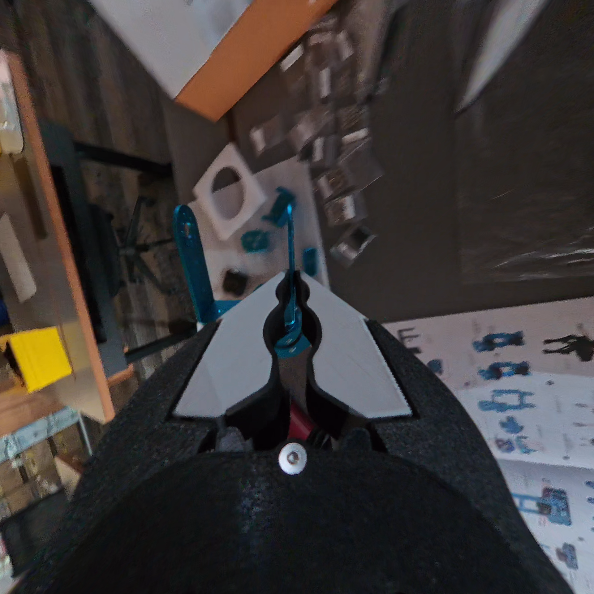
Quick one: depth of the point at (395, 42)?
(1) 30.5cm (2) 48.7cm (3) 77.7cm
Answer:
(1) 30.5cm
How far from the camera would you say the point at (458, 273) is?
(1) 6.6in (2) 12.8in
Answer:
(2) 12.8in
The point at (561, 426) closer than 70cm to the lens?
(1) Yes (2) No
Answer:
(1) Yes
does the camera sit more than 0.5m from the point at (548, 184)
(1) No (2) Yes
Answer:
(1) No
